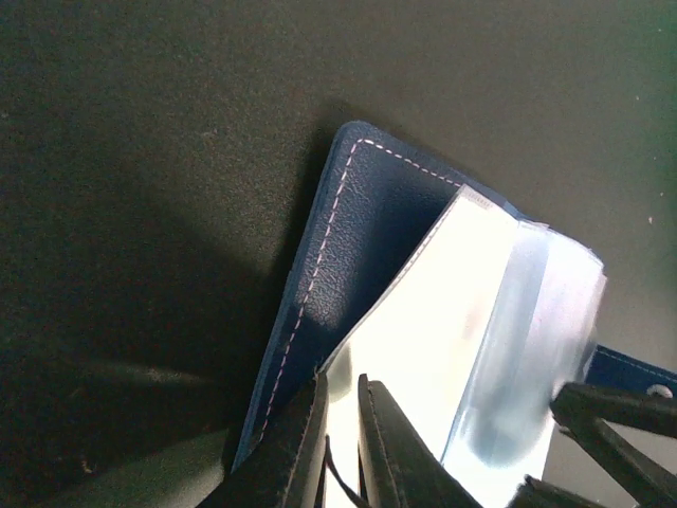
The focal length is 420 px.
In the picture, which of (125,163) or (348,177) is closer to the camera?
(125,163)

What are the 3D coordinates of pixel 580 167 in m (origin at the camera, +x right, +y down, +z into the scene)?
(0.094, -0.035, 0.160)

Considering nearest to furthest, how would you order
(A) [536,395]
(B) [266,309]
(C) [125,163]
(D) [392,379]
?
(C) [125,163]
(B) [266,309]
(D) [392,379]
(A) [536,395]

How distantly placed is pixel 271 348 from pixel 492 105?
0.296 feet

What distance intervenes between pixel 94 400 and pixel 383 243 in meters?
0.065

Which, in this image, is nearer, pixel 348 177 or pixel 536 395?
pixel 348 177

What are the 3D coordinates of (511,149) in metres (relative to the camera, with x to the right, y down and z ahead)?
(0.053, -0.033, 0.128)

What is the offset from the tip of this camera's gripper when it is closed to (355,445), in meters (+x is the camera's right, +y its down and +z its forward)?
(0.004, 0.015, 0.010)

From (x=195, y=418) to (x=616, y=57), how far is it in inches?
7.52

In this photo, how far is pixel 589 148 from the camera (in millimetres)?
161

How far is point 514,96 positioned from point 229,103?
0.091 m

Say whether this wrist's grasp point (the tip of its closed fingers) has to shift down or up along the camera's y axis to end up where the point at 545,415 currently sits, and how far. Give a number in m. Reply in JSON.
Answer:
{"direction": "down", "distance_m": 0.023}

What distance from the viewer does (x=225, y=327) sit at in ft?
0.265

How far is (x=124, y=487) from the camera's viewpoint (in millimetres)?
75

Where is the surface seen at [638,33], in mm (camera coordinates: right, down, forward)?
(121, -91, 166)

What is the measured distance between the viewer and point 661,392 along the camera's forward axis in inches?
5.19

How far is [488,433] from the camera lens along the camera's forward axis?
13.6 cm

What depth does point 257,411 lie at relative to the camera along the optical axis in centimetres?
8.7

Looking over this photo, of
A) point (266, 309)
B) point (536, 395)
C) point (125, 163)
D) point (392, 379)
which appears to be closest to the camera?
point (125, 163)

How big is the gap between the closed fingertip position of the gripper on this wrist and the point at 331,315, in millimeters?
20

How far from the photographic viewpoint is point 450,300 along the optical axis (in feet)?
0.389

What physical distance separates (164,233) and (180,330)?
18mm

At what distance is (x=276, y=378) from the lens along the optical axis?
8.7 centimetres

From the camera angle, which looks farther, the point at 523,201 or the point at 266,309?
the point at 523,201

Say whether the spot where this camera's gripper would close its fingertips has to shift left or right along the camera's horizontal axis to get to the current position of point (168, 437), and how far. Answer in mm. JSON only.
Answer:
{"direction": "left", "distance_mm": 33}

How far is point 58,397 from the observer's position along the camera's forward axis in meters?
0.065

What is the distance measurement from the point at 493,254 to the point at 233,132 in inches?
3.48
